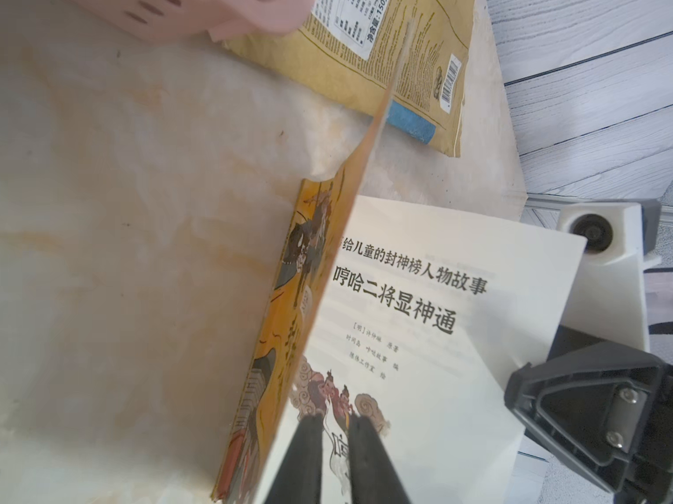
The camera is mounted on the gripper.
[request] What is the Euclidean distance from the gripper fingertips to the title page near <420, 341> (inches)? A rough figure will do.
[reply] 3 inches
